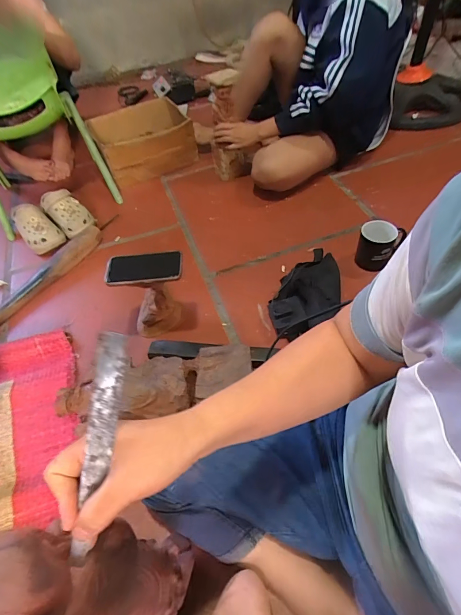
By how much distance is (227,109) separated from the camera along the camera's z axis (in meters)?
0.96

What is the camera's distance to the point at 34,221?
3.161 feet

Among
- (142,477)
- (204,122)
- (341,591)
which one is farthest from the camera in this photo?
(204,122)

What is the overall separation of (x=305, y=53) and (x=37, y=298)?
0.92 m

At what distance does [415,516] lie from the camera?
0.805 ft

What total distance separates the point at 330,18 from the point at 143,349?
99.3 centimetres

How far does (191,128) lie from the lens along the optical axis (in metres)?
1.07

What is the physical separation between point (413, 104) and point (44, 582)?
1545mm

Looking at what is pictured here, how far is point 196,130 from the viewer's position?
4.140 ft

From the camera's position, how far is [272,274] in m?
0.87

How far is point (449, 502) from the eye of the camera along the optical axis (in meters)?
0.22

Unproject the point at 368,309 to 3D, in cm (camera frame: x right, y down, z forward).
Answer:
(12.0, 0.2, 30.4)

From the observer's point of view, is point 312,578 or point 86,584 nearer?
point 86,584

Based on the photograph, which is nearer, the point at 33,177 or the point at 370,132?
the point at 370,132

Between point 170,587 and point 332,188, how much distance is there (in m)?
1.02

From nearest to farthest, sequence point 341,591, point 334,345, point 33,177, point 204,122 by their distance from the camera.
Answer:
point 334,345 → point 341,591 → point 33,177 → point 204,122

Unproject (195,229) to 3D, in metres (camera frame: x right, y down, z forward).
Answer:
(-0.101, -0.224, 1.002)

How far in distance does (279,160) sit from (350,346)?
0.80m

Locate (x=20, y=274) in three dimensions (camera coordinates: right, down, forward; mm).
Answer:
(-578, -91, 959)

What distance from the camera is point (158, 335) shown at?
31.45 inches

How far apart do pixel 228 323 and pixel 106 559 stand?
556 millimetres

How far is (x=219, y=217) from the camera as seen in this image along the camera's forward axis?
1.02 meters

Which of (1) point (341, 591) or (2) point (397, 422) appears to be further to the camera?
(1) point (341, 591)
